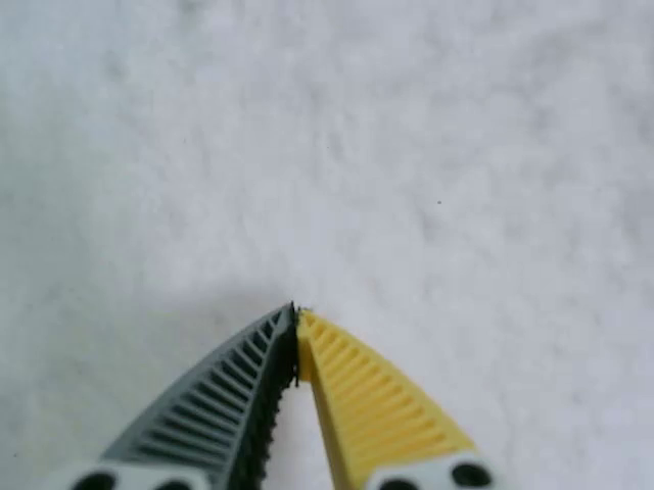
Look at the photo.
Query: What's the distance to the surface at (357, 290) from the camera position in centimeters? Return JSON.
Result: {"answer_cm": 14.4}
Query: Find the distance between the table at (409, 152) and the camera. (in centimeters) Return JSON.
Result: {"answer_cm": 14.9}
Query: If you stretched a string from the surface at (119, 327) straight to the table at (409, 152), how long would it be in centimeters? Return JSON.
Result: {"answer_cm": 10.8}
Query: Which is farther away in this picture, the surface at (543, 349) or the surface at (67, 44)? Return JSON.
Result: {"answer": "surface at (67, 44)"}
